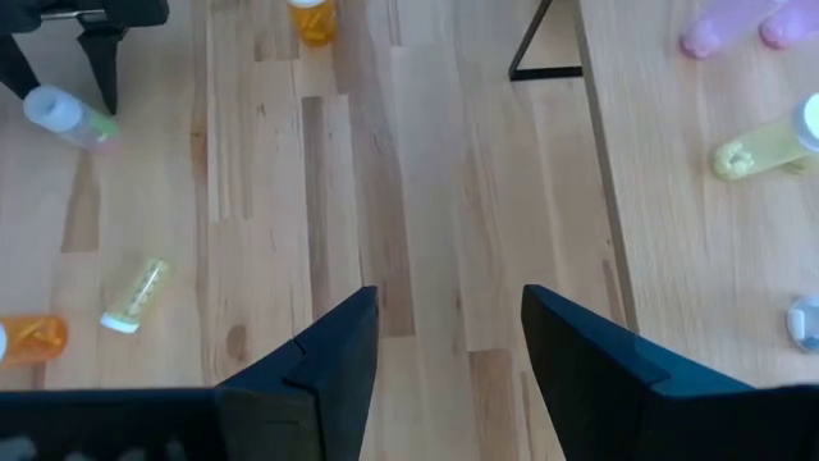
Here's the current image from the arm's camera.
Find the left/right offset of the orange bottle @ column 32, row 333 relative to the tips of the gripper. left: 30.3 centimeters
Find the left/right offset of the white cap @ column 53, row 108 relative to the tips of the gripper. left: 30.0 centimeters
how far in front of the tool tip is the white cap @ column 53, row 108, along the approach 24.3 centimeters
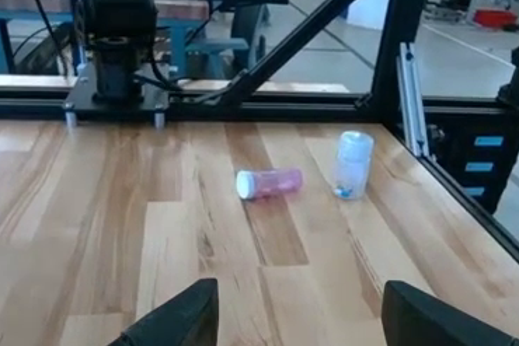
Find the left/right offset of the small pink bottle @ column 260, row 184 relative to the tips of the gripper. left: 1.9 centimeters
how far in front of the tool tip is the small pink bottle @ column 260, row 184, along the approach 32.7 centimeters
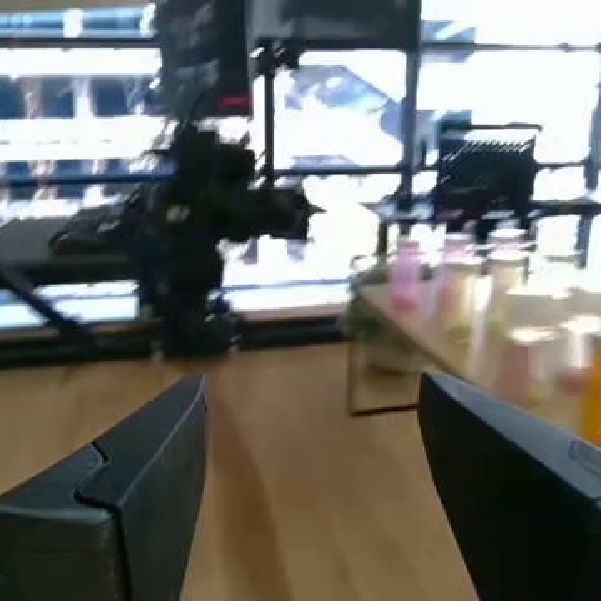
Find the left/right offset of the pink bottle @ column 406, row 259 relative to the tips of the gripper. right: 11.9 centimeters
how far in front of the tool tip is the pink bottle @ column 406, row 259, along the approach 40.3 centimeters
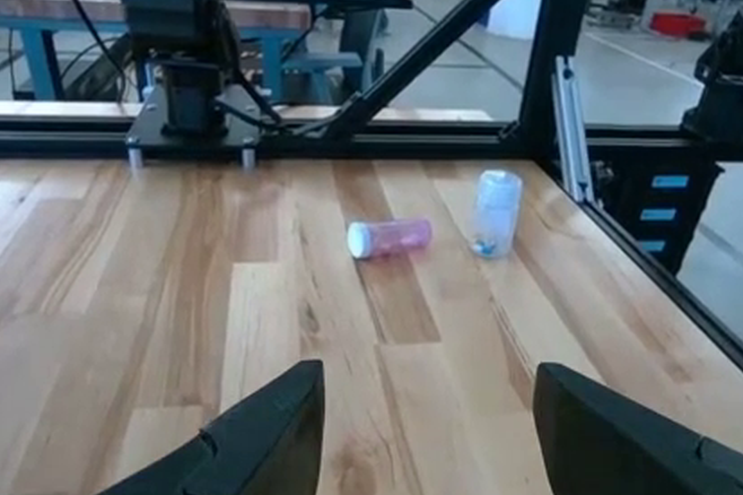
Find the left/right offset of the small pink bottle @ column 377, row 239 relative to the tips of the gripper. left: 1.9 centimeters
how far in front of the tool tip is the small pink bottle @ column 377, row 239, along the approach 32.6 centimeters
